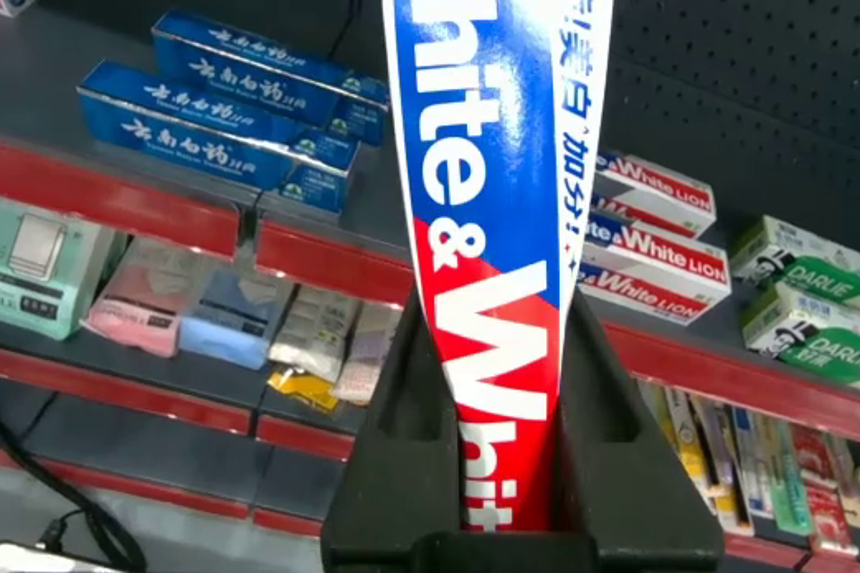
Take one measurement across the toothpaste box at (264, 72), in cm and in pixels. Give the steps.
Actual size ≈ 18.2 cm
Endpoints: (154, 34), (384, 115)
Size in the image = √((384 - 154)² + (115 - 34)²) = 244 px
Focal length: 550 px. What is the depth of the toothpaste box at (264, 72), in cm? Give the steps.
Depth = focal length · actual size / size in the image = 550 · 18.2 / 244 = 41.0 cm
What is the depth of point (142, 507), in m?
1.07
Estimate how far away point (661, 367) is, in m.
0.44
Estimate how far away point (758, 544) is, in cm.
81.3
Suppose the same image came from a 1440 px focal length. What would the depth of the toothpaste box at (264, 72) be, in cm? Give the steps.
Depth = focal length · actual size / size in the image = 1440 · 18.2 / 244 = 107.4 cm
